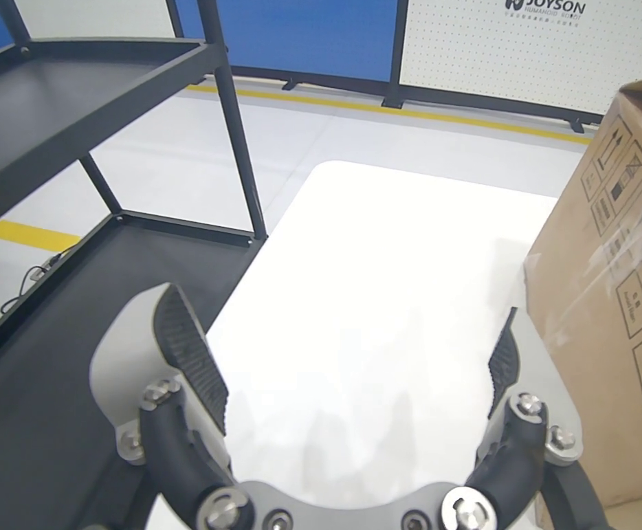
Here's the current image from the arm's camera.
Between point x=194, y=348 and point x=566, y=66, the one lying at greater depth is point x=566, y=66.
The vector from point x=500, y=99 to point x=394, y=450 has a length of 2.4 meters.
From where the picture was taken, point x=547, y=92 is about 1.9 meters away.
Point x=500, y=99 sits 2.0 meters from the camera.
